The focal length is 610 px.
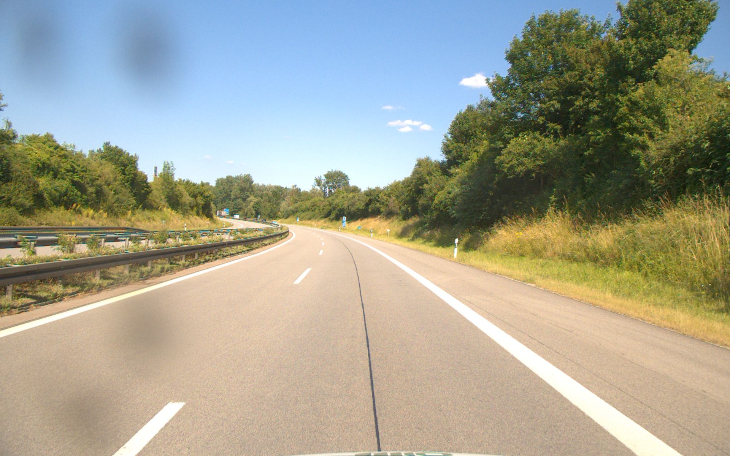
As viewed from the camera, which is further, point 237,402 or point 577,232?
point 577,232

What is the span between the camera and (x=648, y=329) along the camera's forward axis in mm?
9273

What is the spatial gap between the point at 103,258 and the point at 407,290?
7.25 meters

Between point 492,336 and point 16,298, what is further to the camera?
point 16,298

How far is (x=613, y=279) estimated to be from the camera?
1919 centimetres

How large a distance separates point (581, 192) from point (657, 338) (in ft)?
78.1

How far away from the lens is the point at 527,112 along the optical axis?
3933 cm

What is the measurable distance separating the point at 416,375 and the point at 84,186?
5890cm

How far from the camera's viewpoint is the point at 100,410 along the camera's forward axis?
16.7 ft

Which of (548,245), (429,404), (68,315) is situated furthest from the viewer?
(548,245)

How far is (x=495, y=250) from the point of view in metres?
37.2

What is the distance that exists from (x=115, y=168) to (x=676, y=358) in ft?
242

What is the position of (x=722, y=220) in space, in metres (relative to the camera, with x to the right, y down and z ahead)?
(9.86, -0.09, 17.22)

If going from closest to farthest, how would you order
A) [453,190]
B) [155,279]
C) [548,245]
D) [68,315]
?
1. [68,315]
2. [155,279]
3. [548,245]
4. [453,190]

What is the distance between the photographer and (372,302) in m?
12.7

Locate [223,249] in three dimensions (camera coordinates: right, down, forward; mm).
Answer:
(-7771, 1262, 32384)

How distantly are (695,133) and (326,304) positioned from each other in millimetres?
15671

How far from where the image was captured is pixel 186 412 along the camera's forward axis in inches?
206

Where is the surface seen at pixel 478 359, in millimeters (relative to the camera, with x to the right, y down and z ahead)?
(1268, 1510, 7208)

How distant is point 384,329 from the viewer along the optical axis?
923 centimetres

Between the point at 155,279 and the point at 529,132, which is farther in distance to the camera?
the point at 529,132

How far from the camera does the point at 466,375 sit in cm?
634

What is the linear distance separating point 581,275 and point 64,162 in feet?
163
